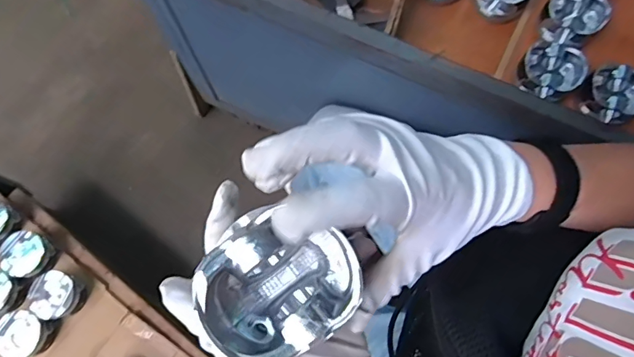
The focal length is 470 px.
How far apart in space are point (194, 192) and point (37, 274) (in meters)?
0.402

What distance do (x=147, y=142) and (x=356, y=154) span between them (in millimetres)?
1032

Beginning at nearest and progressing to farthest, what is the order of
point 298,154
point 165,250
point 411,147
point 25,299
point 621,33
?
point 298,154 → point 411,147 → point 621,33 → point 25,299 → point 165,250

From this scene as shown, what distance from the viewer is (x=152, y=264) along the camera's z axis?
1106mm

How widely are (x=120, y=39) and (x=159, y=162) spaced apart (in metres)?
0.424

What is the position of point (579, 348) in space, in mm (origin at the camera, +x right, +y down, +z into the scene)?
(139, 90, 243)

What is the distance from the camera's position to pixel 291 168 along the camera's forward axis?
229mm

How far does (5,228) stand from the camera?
3.041ft

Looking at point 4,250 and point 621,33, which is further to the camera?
point 4,250

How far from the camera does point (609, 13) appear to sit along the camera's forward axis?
2.166 ft

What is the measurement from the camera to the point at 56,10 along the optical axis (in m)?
1.283

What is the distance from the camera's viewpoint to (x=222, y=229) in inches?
10.84

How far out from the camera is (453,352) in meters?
0.278

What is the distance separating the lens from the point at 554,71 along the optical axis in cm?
69.5

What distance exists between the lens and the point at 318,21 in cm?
52.9

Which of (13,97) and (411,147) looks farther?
(13,97)

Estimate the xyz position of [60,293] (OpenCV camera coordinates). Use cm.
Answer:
(-48.2, 21.7, 86.6)

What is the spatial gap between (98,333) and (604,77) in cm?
98.1

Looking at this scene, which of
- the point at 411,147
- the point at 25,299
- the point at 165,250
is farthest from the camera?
the point at 165,250

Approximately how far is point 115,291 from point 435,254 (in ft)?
2.678

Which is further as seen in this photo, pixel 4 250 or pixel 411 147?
pixel 4 250

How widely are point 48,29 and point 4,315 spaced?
0.767 meters

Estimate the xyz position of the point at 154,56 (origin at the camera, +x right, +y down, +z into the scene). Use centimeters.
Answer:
(-47.0, -34.8, 136.8)
